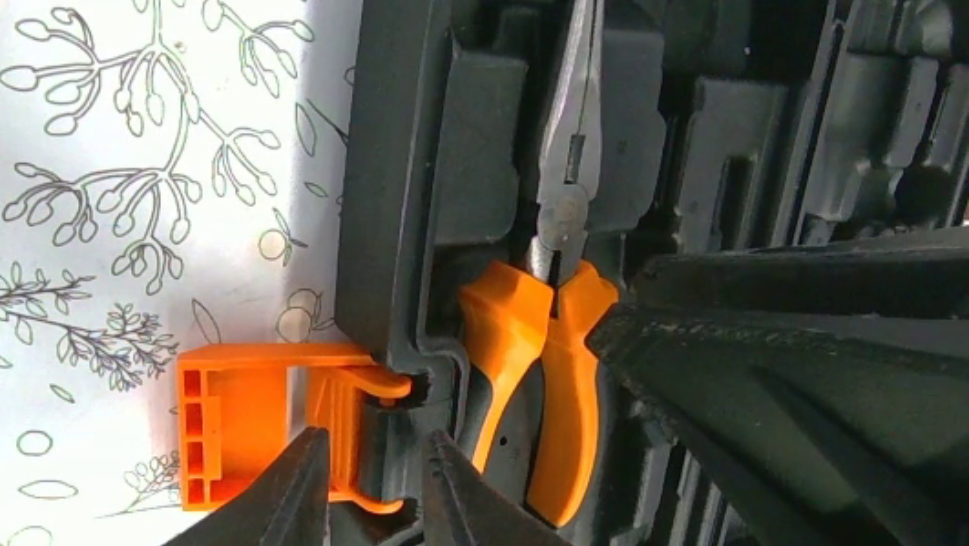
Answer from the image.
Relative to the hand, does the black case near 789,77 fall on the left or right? Right.
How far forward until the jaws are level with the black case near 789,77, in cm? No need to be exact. About 12 cm.
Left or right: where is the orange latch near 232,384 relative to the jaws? Left.
